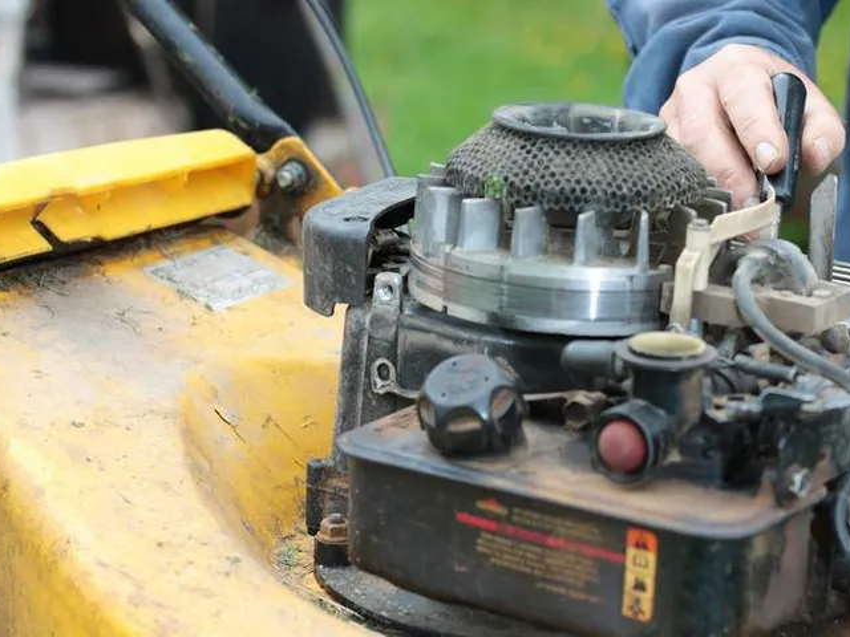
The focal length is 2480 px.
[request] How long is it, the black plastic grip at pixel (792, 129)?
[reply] Approximately 6.9 centimetres
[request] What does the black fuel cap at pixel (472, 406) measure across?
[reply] Approximately 4.5 centimetres
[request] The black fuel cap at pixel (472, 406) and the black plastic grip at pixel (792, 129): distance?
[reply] Approximately 32.4 centimetres
